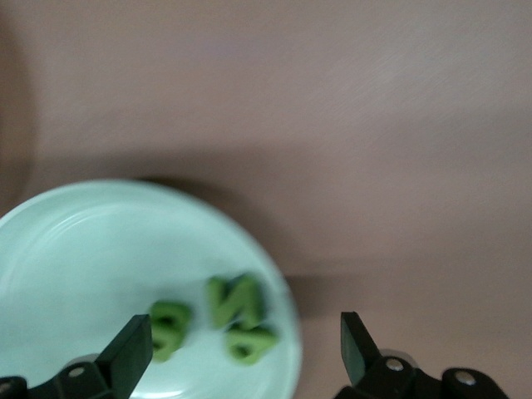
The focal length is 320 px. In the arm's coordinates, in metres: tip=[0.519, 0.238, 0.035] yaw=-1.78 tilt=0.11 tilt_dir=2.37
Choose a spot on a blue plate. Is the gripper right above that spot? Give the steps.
Blue plate: at (93, 251)
Where the gripper would land: (251, 291)
Error right in the image: about -0.099 m
Error up in the image: about 0.022 m
Image right, in the arm's axes = (cos(yaw), sin(yaw)) = (cos(-1.78), sin(-1.78)) = (-0.208, -0.978)
Image up, in the arm's axes = (-sin(yaw), cos(yaw)) = (0.978, -0.208)
Move = error right * image right + error up * image up = -0.099 * (-0.208, -0.978) + 0.022 * (0.978, -0.208) = (0.042, 0.092) m
New position = tip + move = (0.519, 0.238) + (0.042, 0.092) = (0.561, 0.330) m
Length of the move = sqrt(0.042^2 + 0.092^2) = 0.101 m
Lined up (within 0.02 m)? 0.101 >= 0.02, so no
